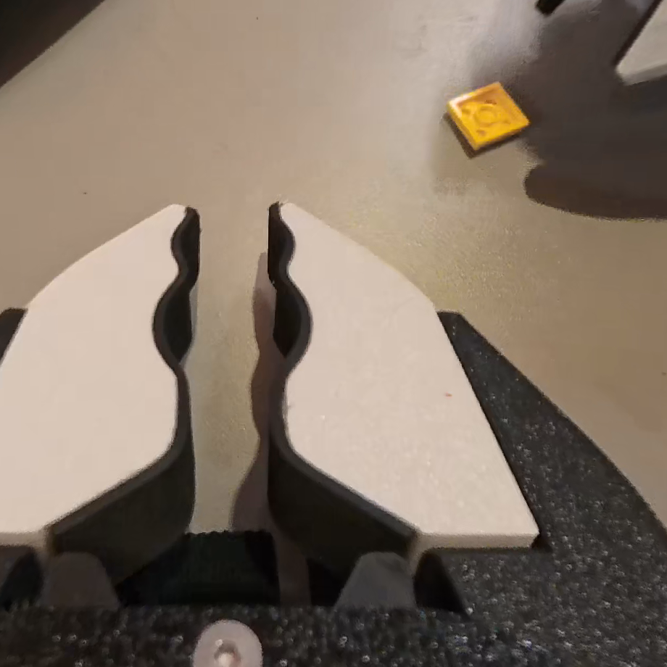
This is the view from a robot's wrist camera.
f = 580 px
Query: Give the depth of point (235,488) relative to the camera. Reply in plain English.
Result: The camera is separated from point (235,488) by 5.7 inches.
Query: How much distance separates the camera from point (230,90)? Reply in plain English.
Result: The estimated depth of point (230,90) from the camera is 6.5 inches.
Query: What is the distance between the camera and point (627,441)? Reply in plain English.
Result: Point (627,441) has a depth from the camera of 6.3 inches.
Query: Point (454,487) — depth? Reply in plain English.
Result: From the look of it, point (454,487) is 2.9 inches from the camera.
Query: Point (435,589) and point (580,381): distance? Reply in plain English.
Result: The real-world distance between point (435,589) and point (580,381) is approximately 4.2 inches.
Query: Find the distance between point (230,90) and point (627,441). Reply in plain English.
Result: The distance from point (230,90) to point (627,441) is 5.5 inches.
